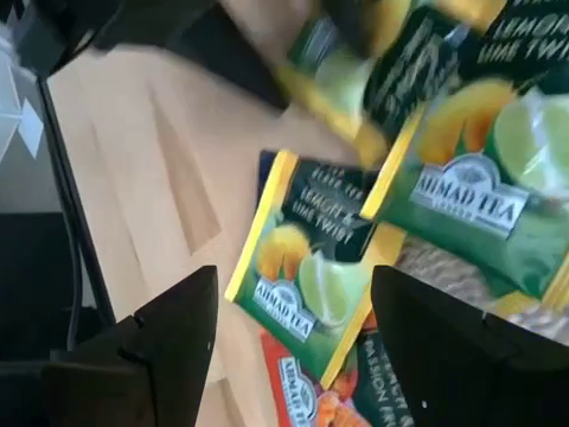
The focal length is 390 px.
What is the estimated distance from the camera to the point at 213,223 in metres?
0.210

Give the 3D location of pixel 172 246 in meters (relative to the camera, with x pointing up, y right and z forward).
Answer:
(-0.020, -0.069, 0.232)

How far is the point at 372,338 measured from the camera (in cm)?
14.5

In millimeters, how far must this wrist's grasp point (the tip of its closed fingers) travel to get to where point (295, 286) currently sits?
55

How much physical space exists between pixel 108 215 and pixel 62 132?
0.106m

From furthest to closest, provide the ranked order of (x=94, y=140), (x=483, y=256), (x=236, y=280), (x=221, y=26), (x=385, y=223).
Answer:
(x=94, y=140)
(x=236, y=280)
(x=221, y=26)
(x=385, y=223)
(x=483, y=256)

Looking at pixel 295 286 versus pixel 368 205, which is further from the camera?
pixel 295 286

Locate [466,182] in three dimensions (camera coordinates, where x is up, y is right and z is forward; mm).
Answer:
(9, 55, 118)

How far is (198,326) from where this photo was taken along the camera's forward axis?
83 millimetres

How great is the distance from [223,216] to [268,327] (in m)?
0.065

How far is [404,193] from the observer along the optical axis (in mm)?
131

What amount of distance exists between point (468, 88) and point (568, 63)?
0.024 m

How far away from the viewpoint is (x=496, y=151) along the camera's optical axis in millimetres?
113

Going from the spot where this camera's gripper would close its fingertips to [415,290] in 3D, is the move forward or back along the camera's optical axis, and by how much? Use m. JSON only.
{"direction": "back", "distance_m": 0.022}

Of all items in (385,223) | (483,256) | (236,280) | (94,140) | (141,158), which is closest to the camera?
(483,256)

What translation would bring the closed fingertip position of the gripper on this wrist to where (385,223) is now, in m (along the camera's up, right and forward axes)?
(0.015, 0.031, 0.027)

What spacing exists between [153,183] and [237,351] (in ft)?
0.385

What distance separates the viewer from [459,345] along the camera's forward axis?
6.8 centimetres

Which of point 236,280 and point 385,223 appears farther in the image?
point 236,280

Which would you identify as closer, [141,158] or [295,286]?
[295,286]

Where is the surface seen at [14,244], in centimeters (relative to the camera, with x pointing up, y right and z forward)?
(-14.9, -128.2, 174.6)

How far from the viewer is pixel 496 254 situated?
4.46 inches

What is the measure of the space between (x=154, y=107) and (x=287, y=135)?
0.356ft

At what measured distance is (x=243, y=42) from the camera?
165mm

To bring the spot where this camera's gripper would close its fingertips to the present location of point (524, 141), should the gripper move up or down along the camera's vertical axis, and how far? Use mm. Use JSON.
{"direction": "up", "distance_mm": 39}

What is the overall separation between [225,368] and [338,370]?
78 mm

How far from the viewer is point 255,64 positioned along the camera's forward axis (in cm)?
16.3
